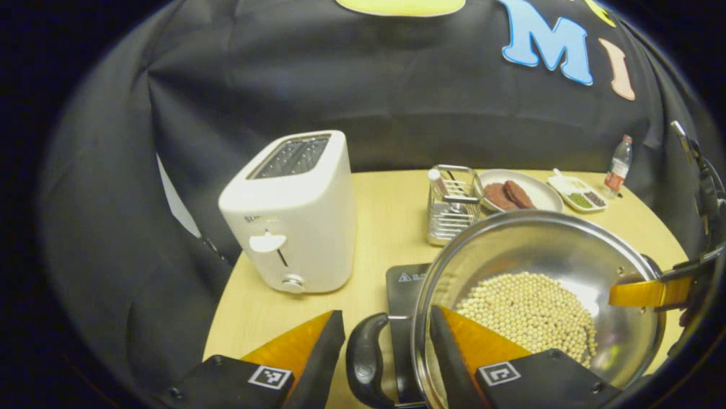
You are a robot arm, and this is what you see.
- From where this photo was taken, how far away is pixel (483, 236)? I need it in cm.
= 19.4
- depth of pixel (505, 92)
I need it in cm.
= 41.1
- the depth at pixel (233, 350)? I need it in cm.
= 21.7
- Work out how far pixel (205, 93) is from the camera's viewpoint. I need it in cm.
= 42.8
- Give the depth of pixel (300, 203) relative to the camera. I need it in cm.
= 20.0
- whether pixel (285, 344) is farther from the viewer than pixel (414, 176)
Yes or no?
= no
